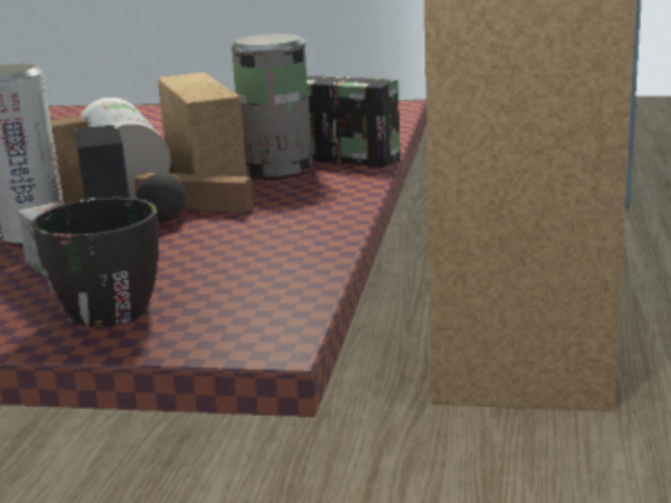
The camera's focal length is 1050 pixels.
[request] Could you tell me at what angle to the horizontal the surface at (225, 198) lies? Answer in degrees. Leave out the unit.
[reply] 90
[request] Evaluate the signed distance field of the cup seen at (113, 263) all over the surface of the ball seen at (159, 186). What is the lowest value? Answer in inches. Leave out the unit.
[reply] 5
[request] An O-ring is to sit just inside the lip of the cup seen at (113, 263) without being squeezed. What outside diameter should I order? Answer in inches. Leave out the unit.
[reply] 3
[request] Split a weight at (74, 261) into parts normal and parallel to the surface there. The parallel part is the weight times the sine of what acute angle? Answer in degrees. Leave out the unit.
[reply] 86
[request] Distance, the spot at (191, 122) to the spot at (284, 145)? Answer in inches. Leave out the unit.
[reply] 4
